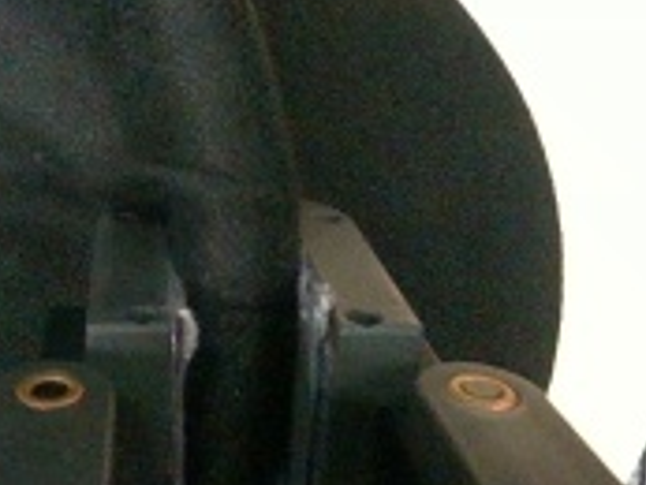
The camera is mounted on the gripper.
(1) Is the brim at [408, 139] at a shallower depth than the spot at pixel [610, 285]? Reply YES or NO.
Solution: YES
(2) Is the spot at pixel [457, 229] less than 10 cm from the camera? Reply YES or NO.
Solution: NO
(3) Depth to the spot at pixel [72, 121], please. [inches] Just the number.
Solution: 4.9
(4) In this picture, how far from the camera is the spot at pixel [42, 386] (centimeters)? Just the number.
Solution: 7.4
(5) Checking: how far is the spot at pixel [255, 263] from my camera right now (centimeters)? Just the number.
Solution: 9.4
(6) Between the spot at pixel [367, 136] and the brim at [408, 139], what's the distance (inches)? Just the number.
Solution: 0.3
